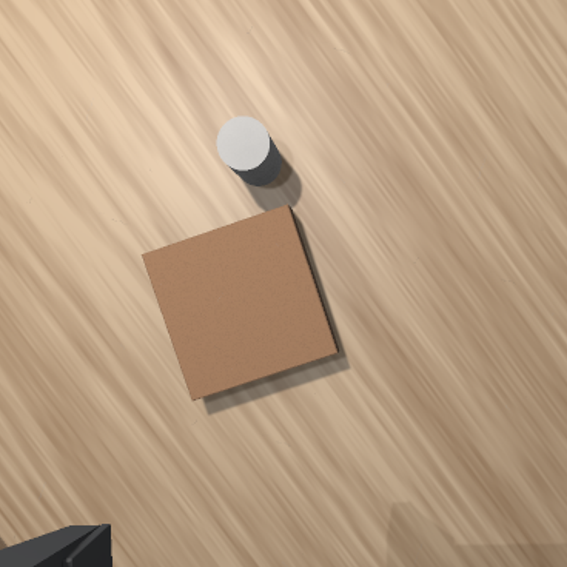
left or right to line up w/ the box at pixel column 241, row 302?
left
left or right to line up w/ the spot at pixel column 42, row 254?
left
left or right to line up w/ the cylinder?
left
